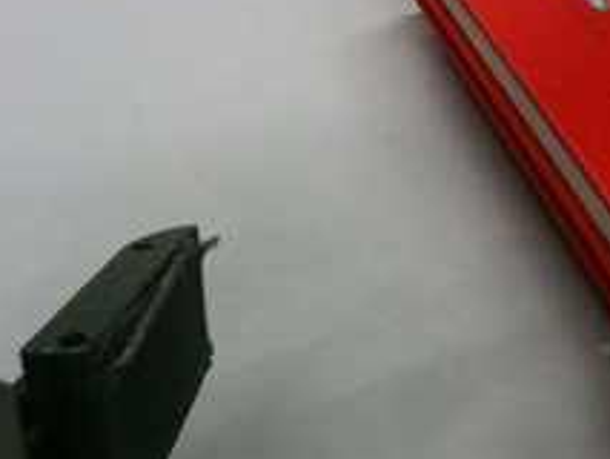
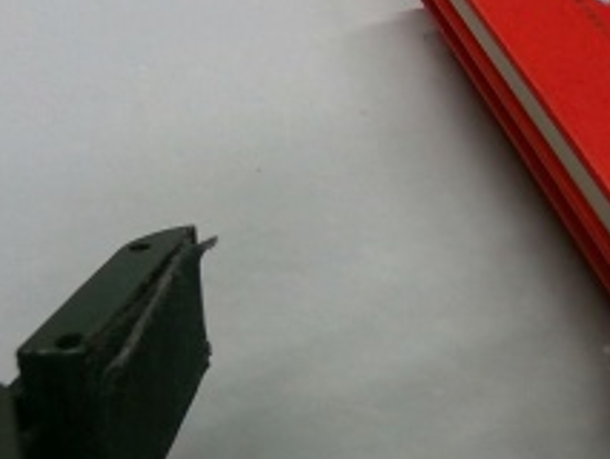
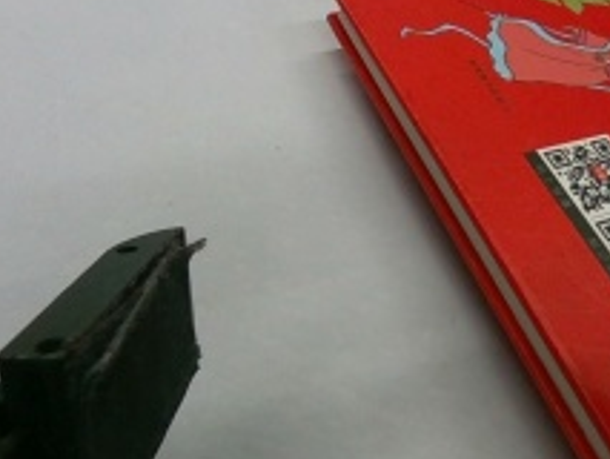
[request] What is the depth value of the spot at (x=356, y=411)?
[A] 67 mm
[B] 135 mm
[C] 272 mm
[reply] B
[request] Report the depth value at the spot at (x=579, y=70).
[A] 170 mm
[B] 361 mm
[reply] A
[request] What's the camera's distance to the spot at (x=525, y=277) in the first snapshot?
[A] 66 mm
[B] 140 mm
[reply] B
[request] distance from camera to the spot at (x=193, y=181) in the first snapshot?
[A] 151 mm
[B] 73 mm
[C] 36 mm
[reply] A
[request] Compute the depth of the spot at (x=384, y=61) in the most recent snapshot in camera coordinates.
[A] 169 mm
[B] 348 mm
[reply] A
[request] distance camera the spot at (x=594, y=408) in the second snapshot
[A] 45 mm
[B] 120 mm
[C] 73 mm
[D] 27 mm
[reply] B
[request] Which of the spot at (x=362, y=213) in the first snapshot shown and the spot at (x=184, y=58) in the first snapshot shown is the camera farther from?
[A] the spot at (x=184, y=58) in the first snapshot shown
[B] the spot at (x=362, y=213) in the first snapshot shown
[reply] A
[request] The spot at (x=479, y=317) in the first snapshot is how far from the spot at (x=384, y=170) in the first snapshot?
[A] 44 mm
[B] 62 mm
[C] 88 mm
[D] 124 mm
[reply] A
